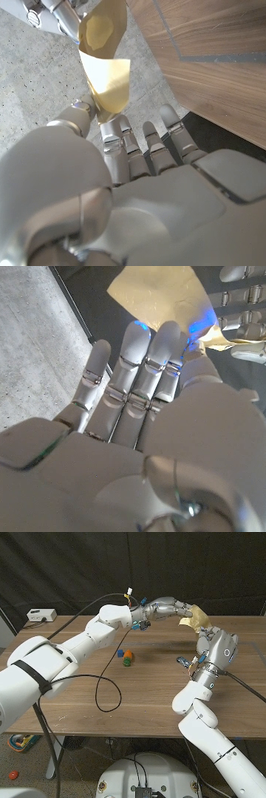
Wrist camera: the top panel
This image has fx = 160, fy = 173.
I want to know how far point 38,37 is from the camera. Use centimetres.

Approximately 62.0 centimetres

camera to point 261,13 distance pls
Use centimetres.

Approximately 26.4 centimetres

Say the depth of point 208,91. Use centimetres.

Approximately 53.0 centimetres

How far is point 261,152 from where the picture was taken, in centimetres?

Approximately 48.0 centimetres

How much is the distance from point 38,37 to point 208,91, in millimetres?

Approximately 646 millimetres

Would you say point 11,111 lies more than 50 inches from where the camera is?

No

